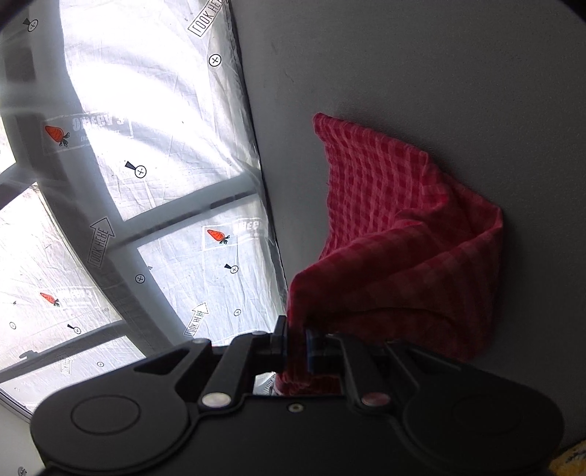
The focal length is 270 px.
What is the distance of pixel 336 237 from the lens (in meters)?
0.367

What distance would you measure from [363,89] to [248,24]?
1.099 feet

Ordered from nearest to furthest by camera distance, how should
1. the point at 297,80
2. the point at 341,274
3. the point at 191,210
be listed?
1. the point at 341,274
2. the point at 297,80
3. the point at 191,210

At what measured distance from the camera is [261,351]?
0.304 ft

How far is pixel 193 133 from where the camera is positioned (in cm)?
52.8

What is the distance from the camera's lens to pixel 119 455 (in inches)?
1.25

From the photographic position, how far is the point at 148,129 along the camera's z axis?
0.467 meters

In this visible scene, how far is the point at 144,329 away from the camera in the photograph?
74.5cm

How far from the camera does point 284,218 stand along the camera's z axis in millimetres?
623

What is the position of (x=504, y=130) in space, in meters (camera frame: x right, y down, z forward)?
(0.121, -0.073, 0.114)

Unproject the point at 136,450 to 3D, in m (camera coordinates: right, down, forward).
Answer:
(-0.031, 0.037, 0.034)

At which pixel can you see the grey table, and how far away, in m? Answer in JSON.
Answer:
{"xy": [421, 66], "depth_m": 0.145}

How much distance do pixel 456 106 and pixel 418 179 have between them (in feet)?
0.225

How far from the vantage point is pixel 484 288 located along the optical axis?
0.136 m

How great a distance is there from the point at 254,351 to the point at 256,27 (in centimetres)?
48.9

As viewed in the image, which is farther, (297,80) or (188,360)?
(297,80)

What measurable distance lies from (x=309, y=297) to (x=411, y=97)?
0.167 m

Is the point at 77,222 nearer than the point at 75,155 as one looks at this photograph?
No
